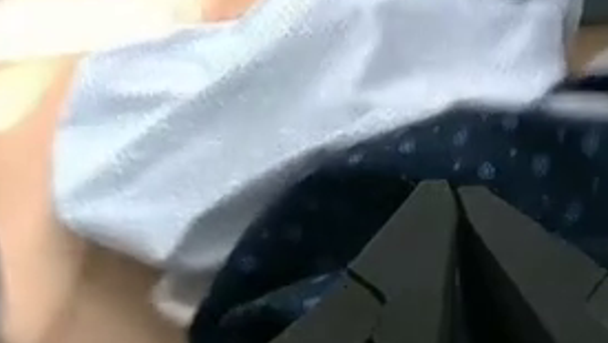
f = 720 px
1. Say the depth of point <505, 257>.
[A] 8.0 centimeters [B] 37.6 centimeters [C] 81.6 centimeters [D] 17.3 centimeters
[A] 8.0 centimeters
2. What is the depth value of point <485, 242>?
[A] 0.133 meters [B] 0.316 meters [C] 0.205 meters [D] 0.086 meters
[D] 0.086 meters
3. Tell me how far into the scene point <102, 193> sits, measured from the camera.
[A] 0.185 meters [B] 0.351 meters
[B] 0.351 meters
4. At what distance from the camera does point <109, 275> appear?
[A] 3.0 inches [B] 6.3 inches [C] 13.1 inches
[C] 13.1 inches
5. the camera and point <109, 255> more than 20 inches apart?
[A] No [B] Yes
[A] No
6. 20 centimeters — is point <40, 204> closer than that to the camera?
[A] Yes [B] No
[B] No
